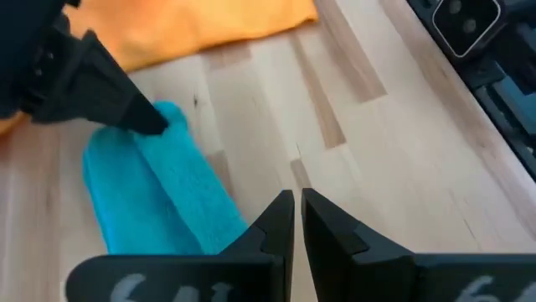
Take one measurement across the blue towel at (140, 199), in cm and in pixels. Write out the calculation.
Actual span ~ 9.1 cm
Edges: (97, 219), (209, 168)
Span in pixels = sqrt((209 - 97)**2 + (219 - 168)**2) = 123 px
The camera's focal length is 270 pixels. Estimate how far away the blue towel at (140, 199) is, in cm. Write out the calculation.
Distance from the camera = focal length * actual span / span in pixels = 270 * 9.1 / 123 = 20.0 cm
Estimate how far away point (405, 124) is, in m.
0.20
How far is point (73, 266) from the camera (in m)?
0.19
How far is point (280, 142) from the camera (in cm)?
20.7
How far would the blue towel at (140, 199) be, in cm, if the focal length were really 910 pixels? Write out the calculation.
Distance from the camera = focal length * actual span / span in pixels = 910 * 9.1 / 123 = 67.3 cm
